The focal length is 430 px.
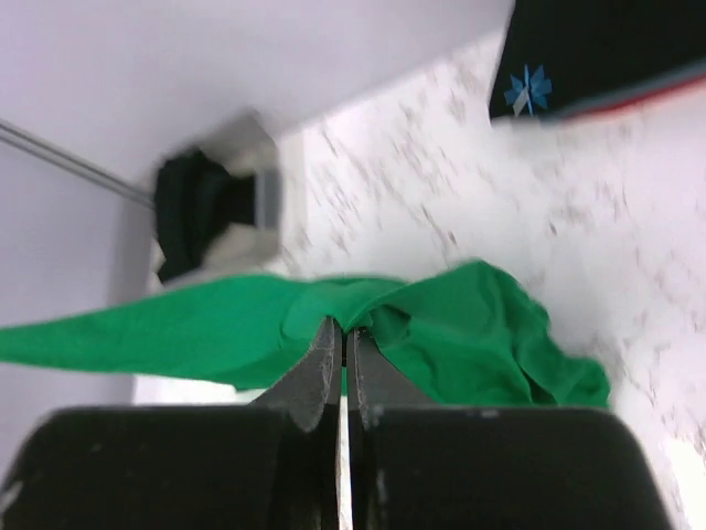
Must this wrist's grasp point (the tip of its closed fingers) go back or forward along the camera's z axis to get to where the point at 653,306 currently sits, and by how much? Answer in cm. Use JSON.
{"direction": "forward", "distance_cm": 29.8}

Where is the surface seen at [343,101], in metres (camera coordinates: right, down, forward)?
(-0.014, -0.301, 0.787)

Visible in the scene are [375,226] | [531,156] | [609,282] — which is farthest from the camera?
[375,226]

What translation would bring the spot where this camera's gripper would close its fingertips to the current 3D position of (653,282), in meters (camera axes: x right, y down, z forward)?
(0.323, -0.004, 0.304)

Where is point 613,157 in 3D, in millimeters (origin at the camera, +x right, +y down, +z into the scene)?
(316, -130, 513)

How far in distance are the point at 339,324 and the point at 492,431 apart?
0.104 meters

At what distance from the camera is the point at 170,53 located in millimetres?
679

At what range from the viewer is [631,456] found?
3.1 centimetres

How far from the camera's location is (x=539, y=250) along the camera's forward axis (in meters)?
0.527

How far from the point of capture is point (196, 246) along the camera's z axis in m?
0.846

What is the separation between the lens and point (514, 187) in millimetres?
569

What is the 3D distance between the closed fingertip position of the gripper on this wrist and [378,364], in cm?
5.1

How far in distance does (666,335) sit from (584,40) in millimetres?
335

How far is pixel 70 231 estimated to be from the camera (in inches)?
35.02

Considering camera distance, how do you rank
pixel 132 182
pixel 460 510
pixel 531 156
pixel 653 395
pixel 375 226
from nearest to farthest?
pixel 460 510 → pixel 653 395 → pixel 531 156 → pixel 375 226 → pixel 132 182

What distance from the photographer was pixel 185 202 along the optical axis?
816 mm

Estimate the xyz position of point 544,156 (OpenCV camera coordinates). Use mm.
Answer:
(253, -143, 561)

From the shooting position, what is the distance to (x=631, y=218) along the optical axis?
483 millimetres

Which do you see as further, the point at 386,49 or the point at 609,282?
the point at 386,49

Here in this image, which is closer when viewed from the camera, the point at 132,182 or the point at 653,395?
the point at 653,395

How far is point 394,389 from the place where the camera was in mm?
84

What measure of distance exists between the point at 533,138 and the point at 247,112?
50.9 centimetres

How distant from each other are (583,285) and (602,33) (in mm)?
281

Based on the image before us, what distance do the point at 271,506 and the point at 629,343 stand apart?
513 millimetres

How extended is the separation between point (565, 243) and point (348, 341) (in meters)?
0.472

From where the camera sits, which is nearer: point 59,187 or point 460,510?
point 460,510

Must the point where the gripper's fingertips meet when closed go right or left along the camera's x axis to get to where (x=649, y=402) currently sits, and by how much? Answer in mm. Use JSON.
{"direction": "right", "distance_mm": 299}
